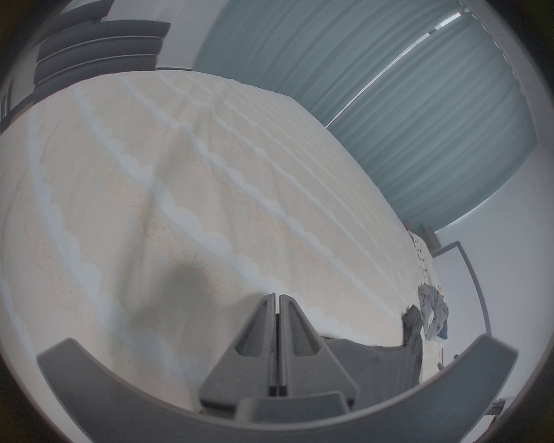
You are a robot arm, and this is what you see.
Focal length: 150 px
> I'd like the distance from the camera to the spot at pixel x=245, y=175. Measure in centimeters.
Estimated at 16.4 cm.
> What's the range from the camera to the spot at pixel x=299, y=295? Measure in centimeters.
I'd say 12.7 cm.
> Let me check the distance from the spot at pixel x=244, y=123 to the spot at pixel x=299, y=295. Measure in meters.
Best guess: 0.275 m.
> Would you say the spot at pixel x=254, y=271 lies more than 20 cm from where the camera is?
no
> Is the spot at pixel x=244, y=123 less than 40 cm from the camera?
yes
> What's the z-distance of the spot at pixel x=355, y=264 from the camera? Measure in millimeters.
The camera is 216 mm from the spot at pixel x=355, y=264.
